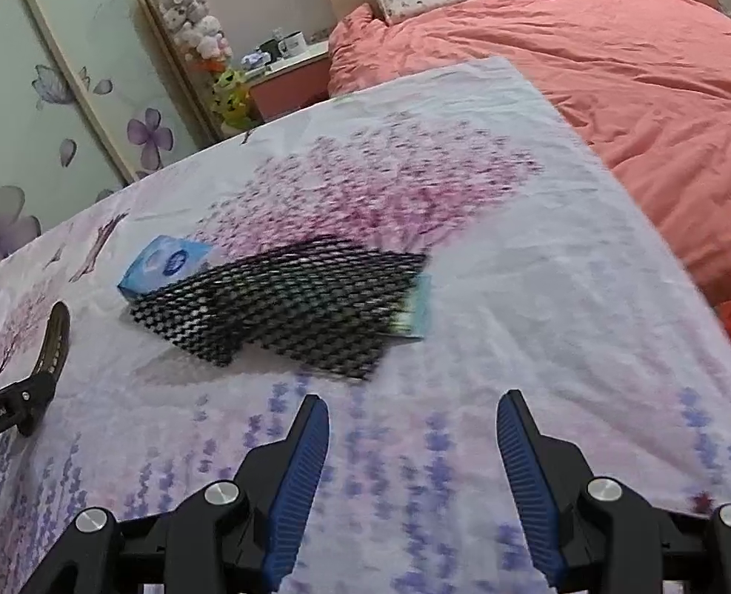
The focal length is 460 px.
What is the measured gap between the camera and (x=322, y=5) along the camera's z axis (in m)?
1.872

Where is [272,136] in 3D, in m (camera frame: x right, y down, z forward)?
(-0.092, -0.154, 0.417)

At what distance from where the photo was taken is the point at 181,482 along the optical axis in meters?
0.180

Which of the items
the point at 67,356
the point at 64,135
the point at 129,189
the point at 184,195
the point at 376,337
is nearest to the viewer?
the point at 376,337

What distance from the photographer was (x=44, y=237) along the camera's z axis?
0.520m

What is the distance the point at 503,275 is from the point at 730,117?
0.812 meters

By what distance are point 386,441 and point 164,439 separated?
113mm

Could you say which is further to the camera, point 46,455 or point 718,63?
point 718,63

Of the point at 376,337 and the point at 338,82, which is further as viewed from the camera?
the point at 338,82

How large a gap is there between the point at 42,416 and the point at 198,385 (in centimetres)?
14.8

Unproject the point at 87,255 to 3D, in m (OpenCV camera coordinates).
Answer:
(-0.284, -0.040, 0.399)

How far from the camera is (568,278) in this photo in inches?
7.16

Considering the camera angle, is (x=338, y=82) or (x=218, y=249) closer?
(x=218, y=249)

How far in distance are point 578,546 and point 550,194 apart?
0.197m

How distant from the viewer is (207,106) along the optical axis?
6.980 feet

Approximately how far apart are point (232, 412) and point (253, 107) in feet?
7.054

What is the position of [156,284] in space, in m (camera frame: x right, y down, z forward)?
(-0.130, -0.007, 0.263)

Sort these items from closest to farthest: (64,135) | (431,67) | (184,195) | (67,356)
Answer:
(67,356) → (184,195) → (431,67) → (64,135)

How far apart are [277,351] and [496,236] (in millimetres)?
119

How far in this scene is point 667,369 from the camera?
5.36 inches

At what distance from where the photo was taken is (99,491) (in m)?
0.190

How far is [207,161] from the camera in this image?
436mm

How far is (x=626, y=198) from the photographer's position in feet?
0.661
